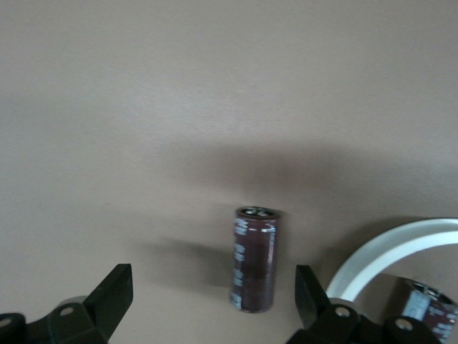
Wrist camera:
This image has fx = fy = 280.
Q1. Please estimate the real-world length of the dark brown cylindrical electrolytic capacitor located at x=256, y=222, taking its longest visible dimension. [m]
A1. 0.066 metres

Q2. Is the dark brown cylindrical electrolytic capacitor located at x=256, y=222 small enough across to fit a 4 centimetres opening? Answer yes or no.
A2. yes

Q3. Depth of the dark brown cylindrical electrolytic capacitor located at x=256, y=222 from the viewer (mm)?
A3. 170 millimetres

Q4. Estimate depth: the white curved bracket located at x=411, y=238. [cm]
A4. 16.7 centimetres

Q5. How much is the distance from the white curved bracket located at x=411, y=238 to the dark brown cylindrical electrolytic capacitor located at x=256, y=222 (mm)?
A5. 94 millimetres

